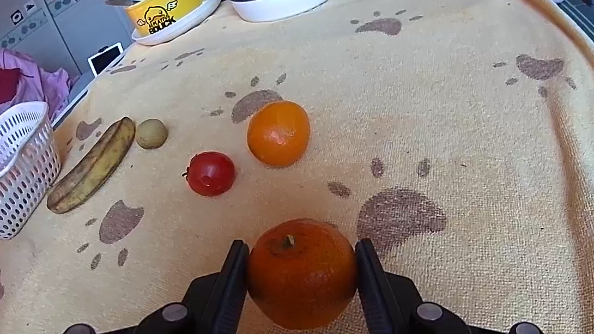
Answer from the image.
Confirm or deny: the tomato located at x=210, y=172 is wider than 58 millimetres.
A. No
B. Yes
A.

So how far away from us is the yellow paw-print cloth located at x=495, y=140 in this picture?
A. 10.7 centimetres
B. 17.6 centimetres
B.

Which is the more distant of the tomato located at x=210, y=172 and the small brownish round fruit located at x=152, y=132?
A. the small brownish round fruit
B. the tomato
A.

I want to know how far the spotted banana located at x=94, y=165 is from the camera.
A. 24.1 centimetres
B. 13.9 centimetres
A.

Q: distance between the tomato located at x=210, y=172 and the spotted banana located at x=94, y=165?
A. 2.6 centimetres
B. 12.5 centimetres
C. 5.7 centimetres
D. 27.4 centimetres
B.

